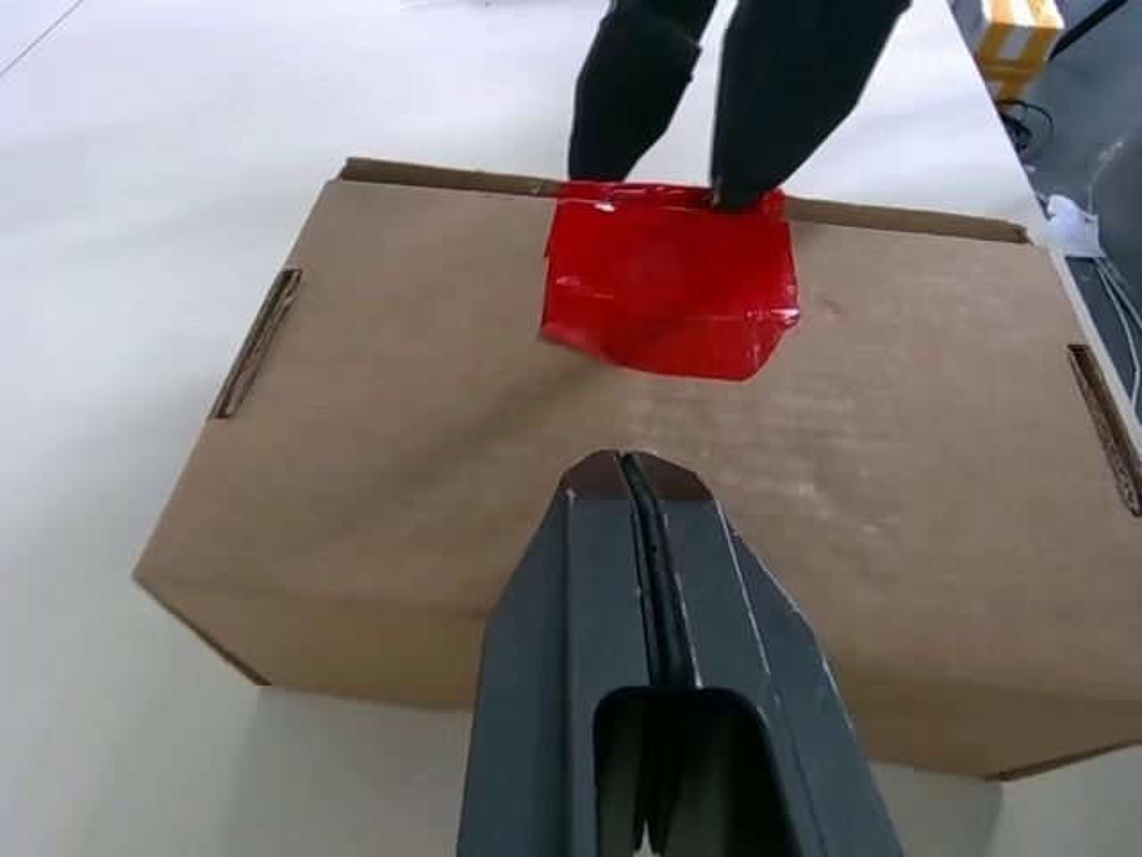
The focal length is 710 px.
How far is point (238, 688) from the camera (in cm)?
14.9
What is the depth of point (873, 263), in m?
0.129
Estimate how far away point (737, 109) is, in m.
0.137
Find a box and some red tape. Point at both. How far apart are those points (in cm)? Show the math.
Box: at (910, 465), depth ≈ 10.6 cm
Red tape: at (668, 284), depth ≈ 12.7 cm
Gap in the image plane ≈ 4.6 cm
Depth gap = 12.7 - 10.6 = 2.1 cm
Distance = √(gap in the image plane² + depth gap²) = √(4.6² + 2.1²) = 5.1 cm
